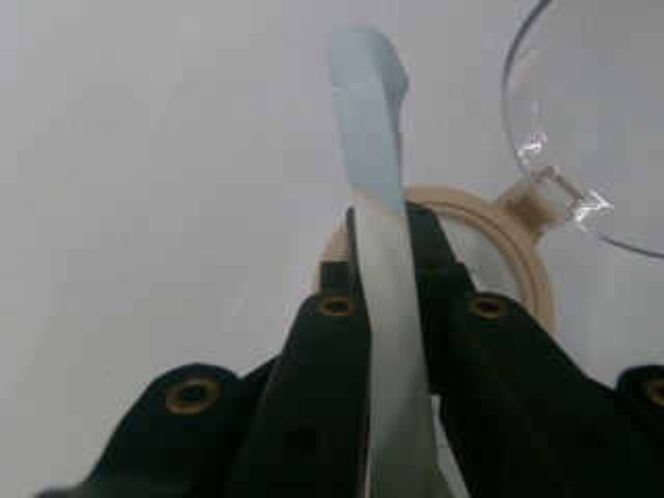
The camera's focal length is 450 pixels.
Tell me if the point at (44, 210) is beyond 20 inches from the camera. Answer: nope
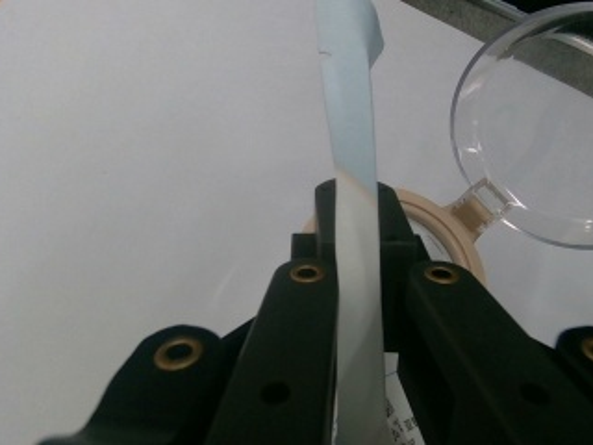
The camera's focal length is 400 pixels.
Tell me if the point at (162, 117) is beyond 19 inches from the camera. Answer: nope
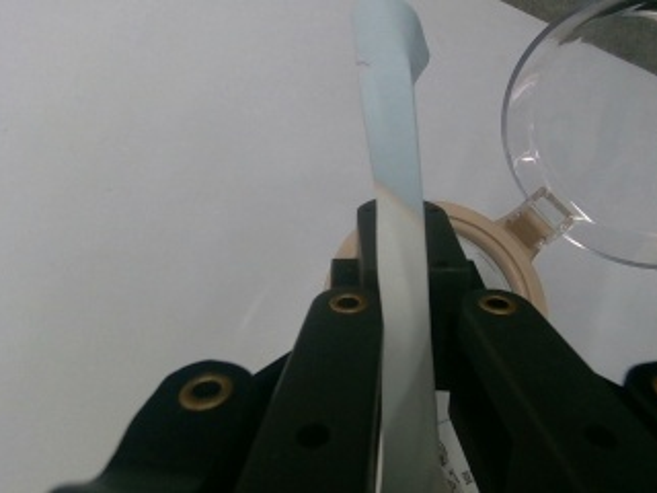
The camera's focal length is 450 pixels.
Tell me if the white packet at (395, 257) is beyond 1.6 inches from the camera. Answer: yep
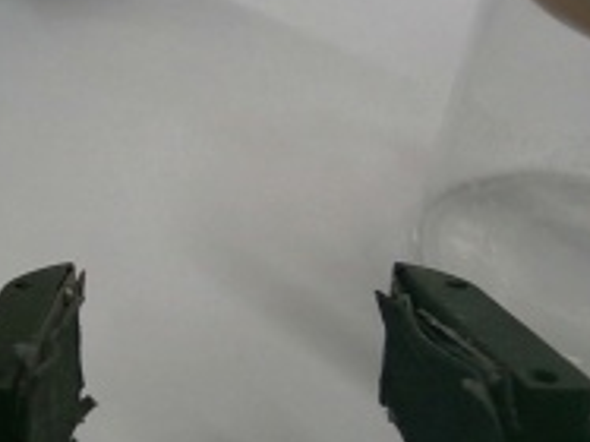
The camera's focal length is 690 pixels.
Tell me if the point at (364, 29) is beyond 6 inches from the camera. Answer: yep
